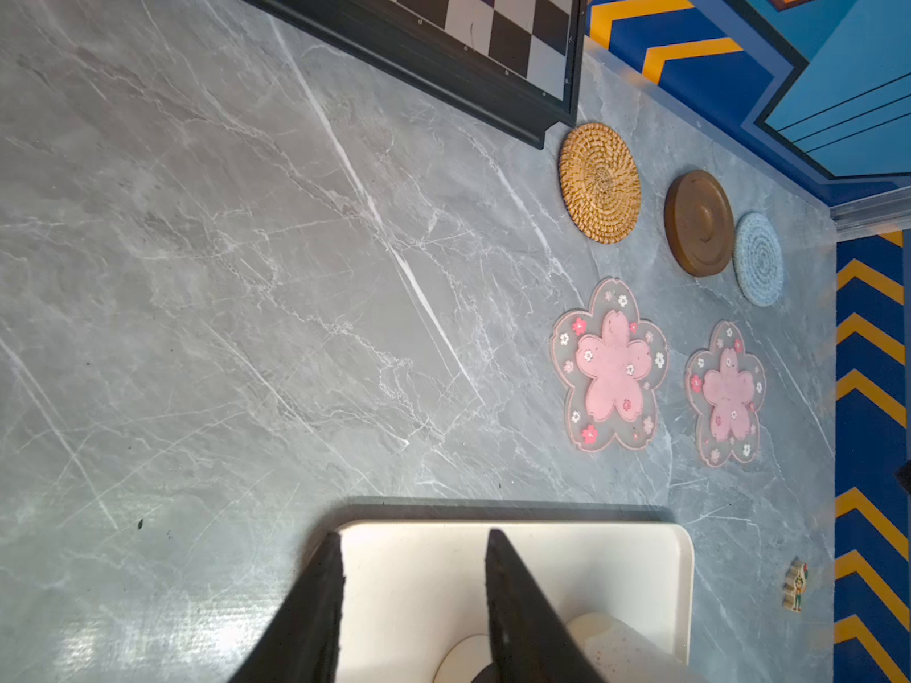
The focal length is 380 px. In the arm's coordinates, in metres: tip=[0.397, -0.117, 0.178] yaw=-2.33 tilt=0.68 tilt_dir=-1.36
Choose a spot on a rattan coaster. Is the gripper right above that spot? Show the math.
Rattan coaster: at (601, 183)
Going straight down, the gripper lands at: (301, 442)
Error right in the picture ≈ 0.270 m
Error up in the picture ≈ 0.207 m
Picture right, in the arm's axes = (cos(yaw), sin(yaw)) = (cos(-2.33), sin(-2.33)) = (-0.688, -0.725)
Picture up, in the arm's axes = (-sin(yaw), cos(yaw)) = (0.725, -0.688)
Move = error right × picture right + error up × picture up = 0.270 × (-0.688, -0.725) + 0.207 × (0.725, -0.688) = (-0.036, -0.338) m
New position = tip + move = (0.397, -0.117) + (-0.036, -0.338) = (0.361, -0.455) m
Length of the move = √((-0.036)² + (-0.338)²) = 0.340 m
Lined up (within 0.02 m)? 0.340 ≥ 0.02, so no
